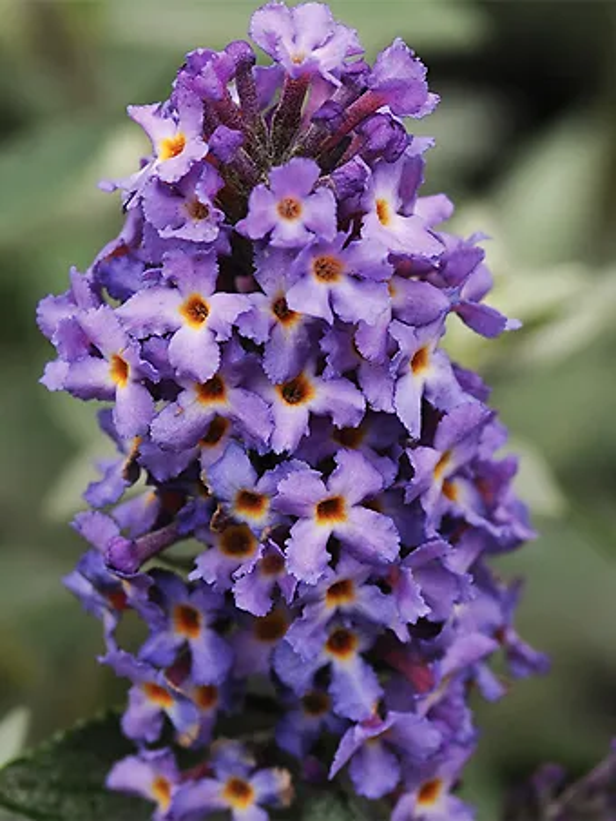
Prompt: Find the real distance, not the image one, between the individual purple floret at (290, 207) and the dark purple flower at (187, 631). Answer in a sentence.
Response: They're about 0.042 metres apart.

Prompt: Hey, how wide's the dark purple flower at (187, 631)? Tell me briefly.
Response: Somewhere near 0.008 metres.

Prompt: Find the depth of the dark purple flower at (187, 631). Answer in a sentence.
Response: It's roughly 0.198 metres from the lens.

